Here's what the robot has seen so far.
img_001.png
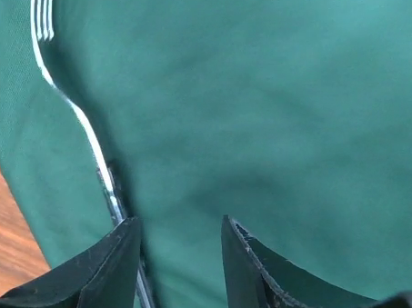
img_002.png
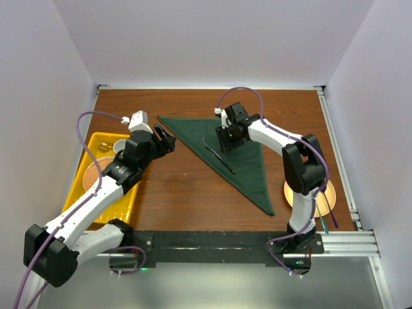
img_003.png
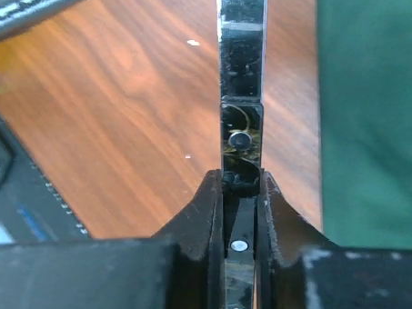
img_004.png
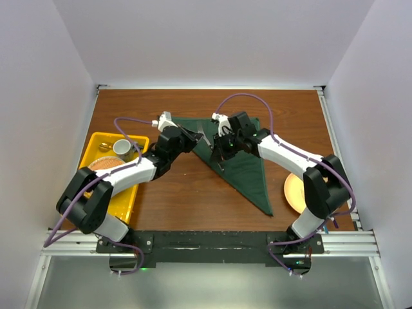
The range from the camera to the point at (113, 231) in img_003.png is 360 millimeters.
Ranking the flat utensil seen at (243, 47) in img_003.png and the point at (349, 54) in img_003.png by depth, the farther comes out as the point at (349, 54) in img_003.png.
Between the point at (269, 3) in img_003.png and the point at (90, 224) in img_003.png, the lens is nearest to the point at (269, 3) in img_003.png.
